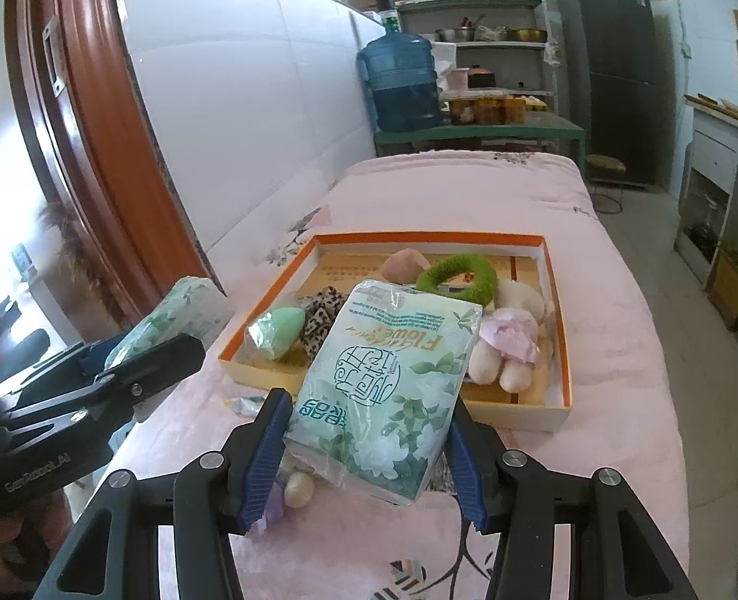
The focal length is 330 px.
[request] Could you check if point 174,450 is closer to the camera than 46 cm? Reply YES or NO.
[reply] YES.
